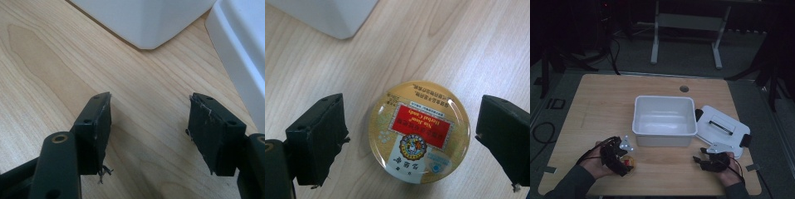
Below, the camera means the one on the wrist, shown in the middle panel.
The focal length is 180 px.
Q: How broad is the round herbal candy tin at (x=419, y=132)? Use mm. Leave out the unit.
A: 67
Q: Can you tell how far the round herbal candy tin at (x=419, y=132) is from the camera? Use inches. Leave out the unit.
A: 4.7
